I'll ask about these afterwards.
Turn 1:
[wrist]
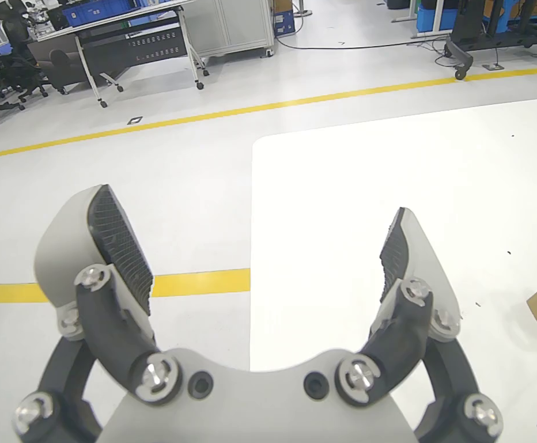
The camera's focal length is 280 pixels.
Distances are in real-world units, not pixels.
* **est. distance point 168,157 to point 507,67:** 2.67 meters.
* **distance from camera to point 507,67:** 1.94 meters.
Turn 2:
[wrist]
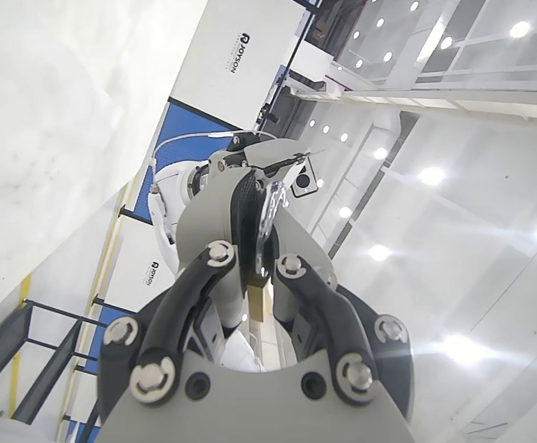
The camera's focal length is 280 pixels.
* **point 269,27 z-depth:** 2.67 meters.
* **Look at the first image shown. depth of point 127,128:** 2.36 meters.
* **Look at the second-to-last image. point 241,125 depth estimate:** 2.03 meters.
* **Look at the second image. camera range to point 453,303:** 6.48 meters.
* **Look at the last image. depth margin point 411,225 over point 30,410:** 5.97 meters.
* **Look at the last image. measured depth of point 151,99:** 0.51 meters.
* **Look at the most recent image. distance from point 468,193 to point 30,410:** 8.16 meters.
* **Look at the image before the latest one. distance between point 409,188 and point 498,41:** 2.62 meters.
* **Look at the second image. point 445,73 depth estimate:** 6.74 meters.
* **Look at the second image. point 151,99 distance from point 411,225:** 8.18 meters.
